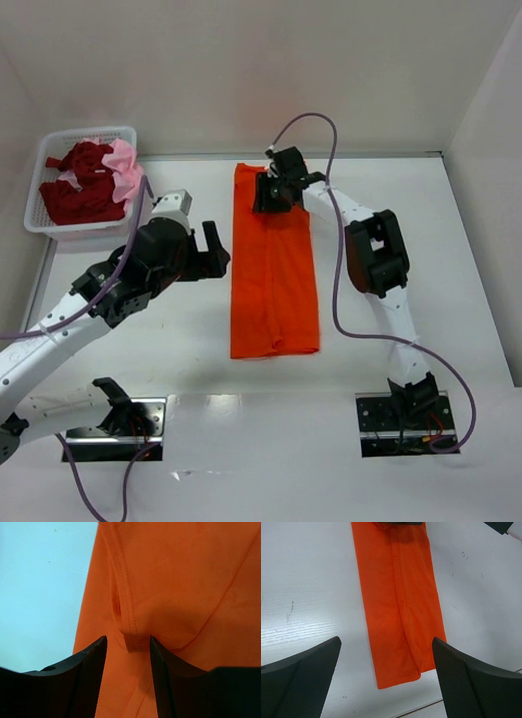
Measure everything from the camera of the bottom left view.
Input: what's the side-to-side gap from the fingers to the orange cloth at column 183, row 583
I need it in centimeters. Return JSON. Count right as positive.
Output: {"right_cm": 4.8}
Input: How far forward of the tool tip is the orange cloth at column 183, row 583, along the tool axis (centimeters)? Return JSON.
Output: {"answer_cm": 2.9}
